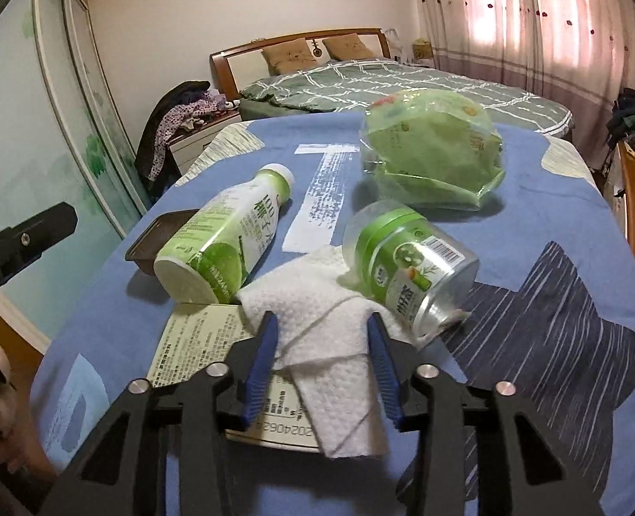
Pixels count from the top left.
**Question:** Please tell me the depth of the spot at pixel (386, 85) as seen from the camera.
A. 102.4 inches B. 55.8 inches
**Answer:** B. 55.8 inches

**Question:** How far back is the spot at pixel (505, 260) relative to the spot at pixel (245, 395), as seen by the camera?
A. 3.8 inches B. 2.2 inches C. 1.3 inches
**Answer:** A. 3.8 inches

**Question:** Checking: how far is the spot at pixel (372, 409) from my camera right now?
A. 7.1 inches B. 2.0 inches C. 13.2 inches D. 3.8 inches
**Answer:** D. 3.8 inches

